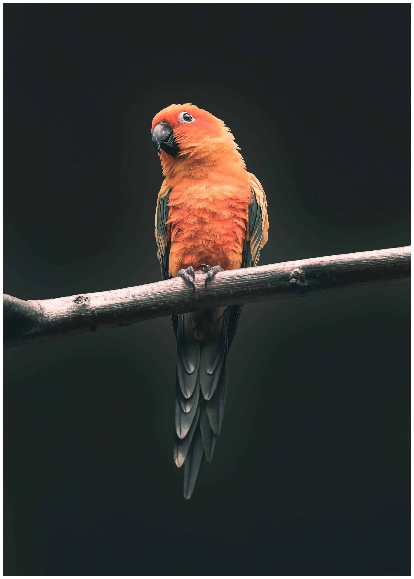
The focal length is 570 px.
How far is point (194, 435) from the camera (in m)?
0.398
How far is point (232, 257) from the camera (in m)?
0.413
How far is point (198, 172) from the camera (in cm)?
41.6
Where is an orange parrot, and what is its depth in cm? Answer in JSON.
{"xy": [209, 242], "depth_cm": 40.6}
